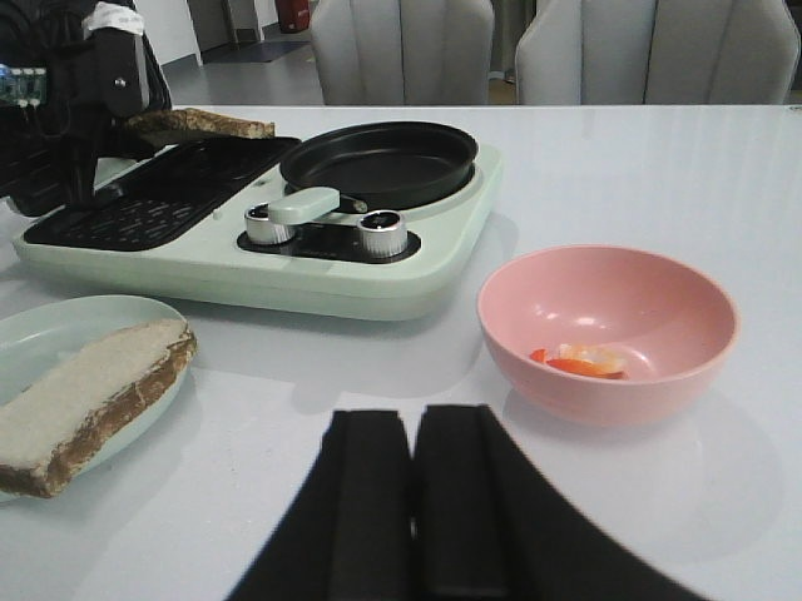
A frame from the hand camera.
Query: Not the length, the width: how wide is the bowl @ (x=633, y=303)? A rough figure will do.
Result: 12 centimetres
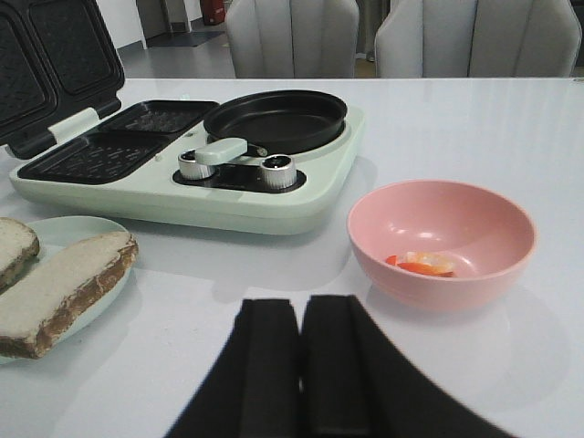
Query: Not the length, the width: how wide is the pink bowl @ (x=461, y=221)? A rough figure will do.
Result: 12 centimetres
